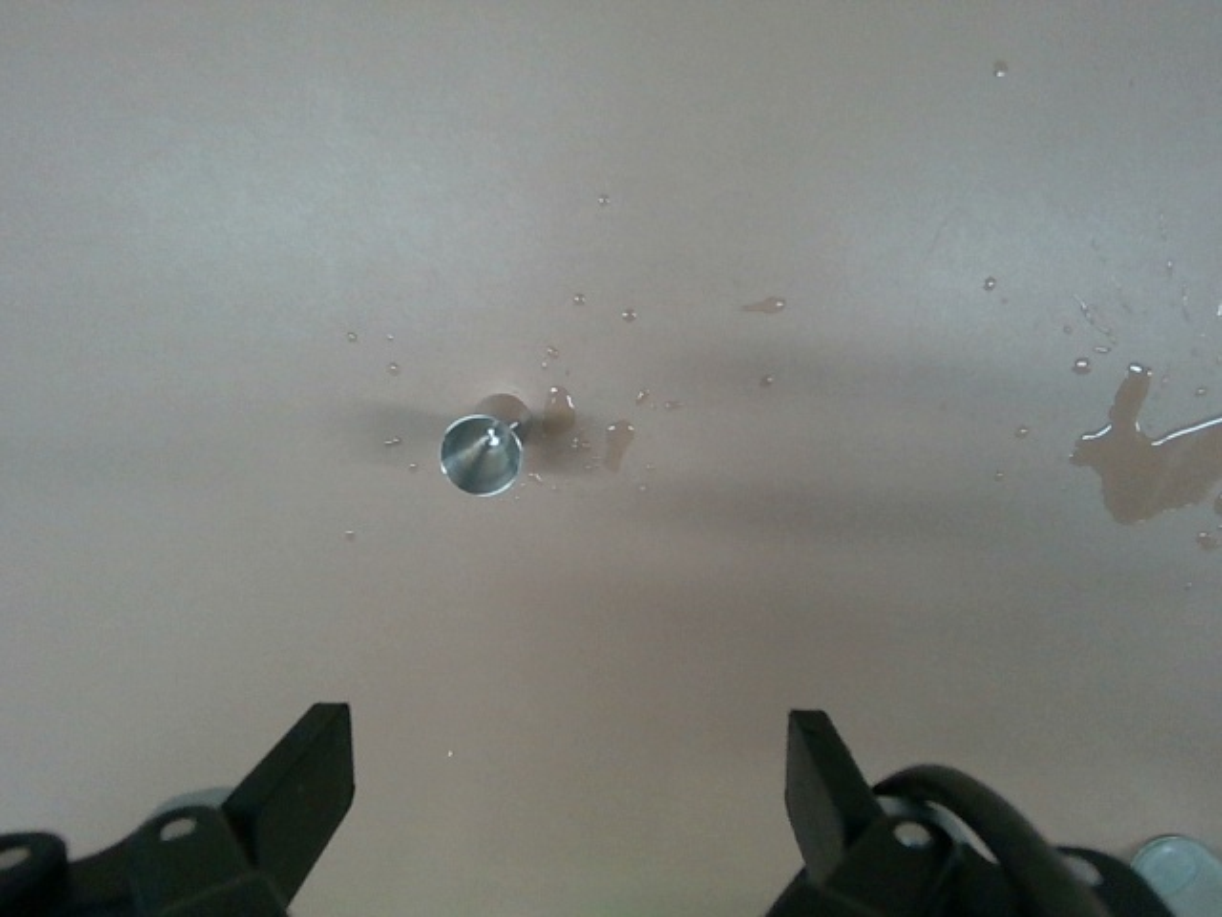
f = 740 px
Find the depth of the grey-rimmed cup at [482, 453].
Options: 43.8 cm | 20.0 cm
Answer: 43.8 cm
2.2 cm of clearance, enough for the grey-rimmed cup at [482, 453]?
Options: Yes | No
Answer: No
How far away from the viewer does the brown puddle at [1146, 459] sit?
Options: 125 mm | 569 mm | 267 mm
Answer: 569 mm
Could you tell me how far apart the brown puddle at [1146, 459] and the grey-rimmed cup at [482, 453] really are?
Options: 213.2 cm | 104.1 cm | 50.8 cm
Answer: 50.8 cm
